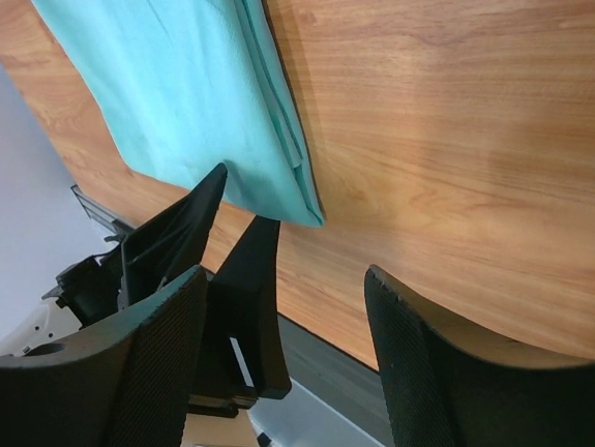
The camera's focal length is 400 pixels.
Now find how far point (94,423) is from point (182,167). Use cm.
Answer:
Roughly 25.3 cm.
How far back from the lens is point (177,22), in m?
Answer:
Roughly 0.199 m.
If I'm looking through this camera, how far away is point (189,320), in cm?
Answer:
Roughly 12.1 cm.
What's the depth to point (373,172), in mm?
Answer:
Roughly 197 mm.
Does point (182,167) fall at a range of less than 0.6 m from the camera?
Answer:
Yes.
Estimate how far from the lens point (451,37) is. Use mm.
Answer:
Roughly 134 mm.
